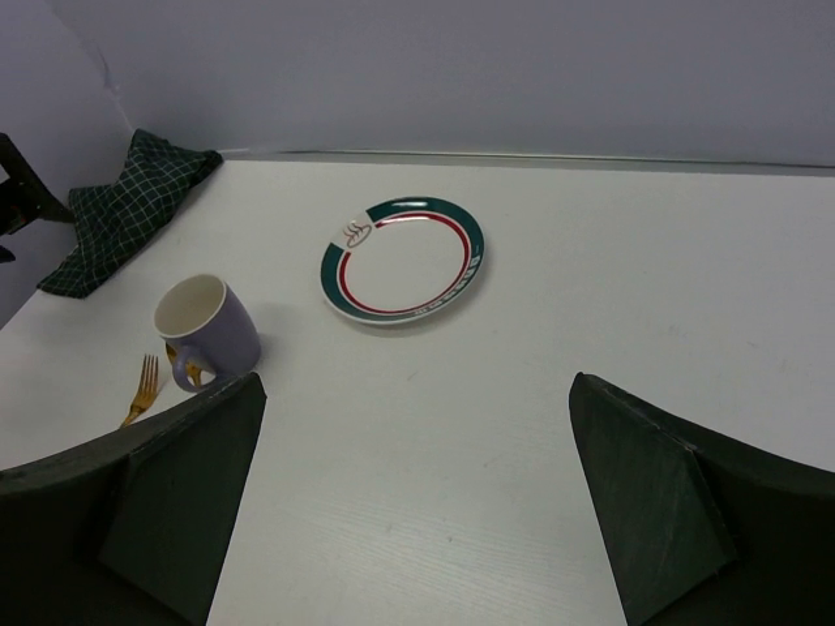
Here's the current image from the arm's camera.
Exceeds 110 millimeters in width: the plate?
yes

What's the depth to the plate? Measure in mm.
~624 millimeters

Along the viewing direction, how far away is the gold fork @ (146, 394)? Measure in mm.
~576 millimeters

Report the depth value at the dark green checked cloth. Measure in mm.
~764 millimeters

